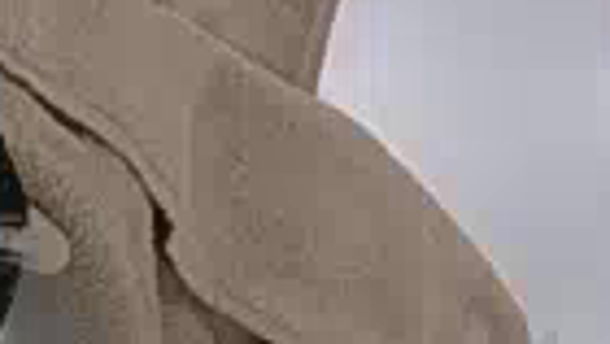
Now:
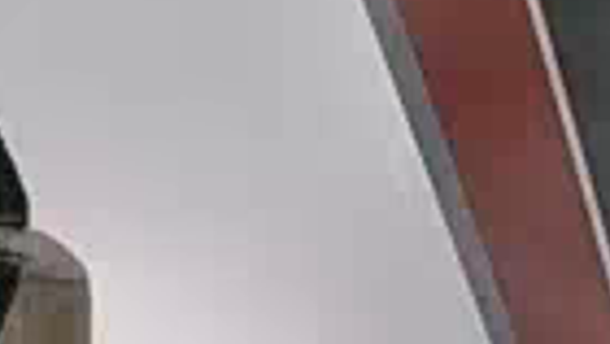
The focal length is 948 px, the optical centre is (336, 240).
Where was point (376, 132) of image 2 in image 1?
out of view
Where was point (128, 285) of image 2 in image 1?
out of view
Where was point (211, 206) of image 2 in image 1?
out of view
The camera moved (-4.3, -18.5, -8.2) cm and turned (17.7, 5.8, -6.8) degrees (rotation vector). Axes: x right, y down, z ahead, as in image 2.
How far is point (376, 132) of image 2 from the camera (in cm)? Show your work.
Match in image 1: out of view, so can't triangulate
Estimated depth ≈ 59.4 cm
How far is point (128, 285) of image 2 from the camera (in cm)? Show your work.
Match in image 1: out of view, so can't triangulate
Estimated depth ≈ 40.9 cm
